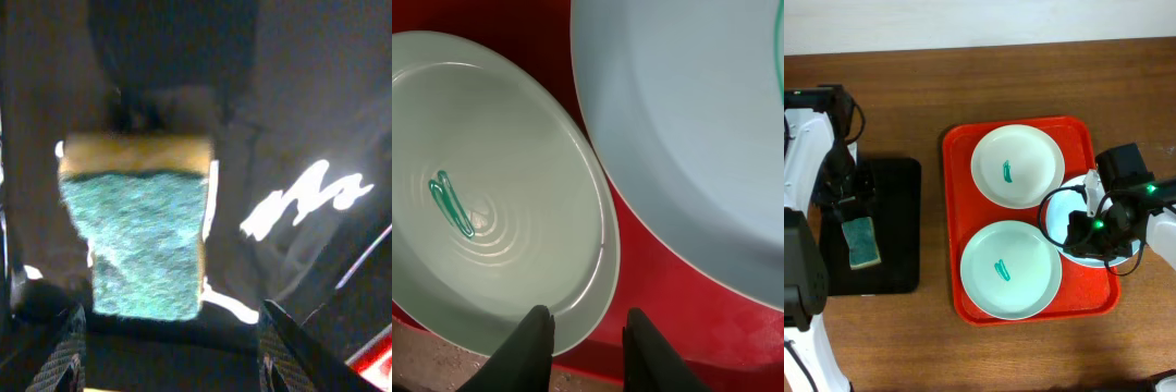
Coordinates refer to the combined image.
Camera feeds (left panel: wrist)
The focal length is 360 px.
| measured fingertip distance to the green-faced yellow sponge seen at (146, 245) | 5 centimetres |
